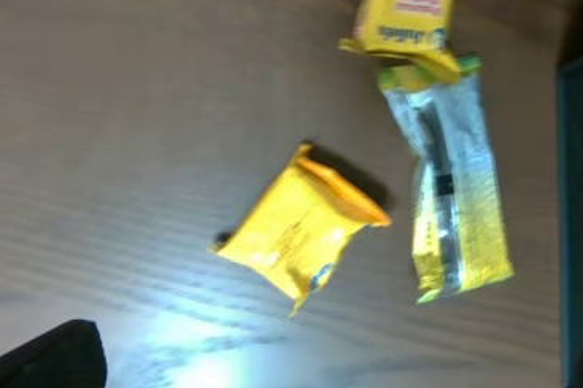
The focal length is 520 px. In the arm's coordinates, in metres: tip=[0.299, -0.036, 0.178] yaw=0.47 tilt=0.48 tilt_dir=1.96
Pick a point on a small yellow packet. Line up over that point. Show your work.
Small yellow packet: at (312, 212)
Spot straight below the gripper: (319, 242)
Error right in the image ~ -0.005 m
Error up in the image ~ 0.015 m
Image right, in the arm's axes = (cos(yaw), sin(yaw)) = (cos(0.47), sin(0.47)) = (0.892, 0.453)
Image up, in the arm's axes = (-sin(yaw), cos(yaw)) = (-0.453, 0.892)
Move = error right * image right + error up * image up = -0.005 * (0.892, 0.453) + 0.015 * (-0.453, 0.892) = (-0.011, 0.011) m
New position = tip + move = (0.299, -0.036) + (-0.011, 0.011) = (0.288, -0.025) m
Distance to move = sqrt((-0.011)**2 + 0.011**2) = 0.016 m
Lined up before the move (within 0.02 m)? 0.016 < 0.02, so yes
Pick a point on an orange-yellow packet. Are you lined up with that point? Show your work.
Orange-yellow packet: at (401, 31)
Spot straight below the gripper: (319, 242)
Error right in the image ~ 0.038 m
Error up in the image ~ 0.105 m
Image right, in the arm's axes = (cos(yaw), sin(yaw)) = (cos(0.47), sin(0.47)) = (0.892, 0.453)
Image up, in the arm's axes = (-sin(yaw), cos(yaw)) = (-0.453, 0.892)
Move = error right * image right + error up * image up = 0.038 * (0.892, 0.453) + 0.105 * (-0.453, 0.892) = (-0.014, 0.111) m
New position = tip + move = (0.299, -0.036) + (-0.014, 0.111) = (0.285, 0.075) m
Distance to move = sqrt((-0.014)**2 + 0.111**2) = 0.112 m
Lined up (within 0.02 m)? 0.112 >= 0.02, so no
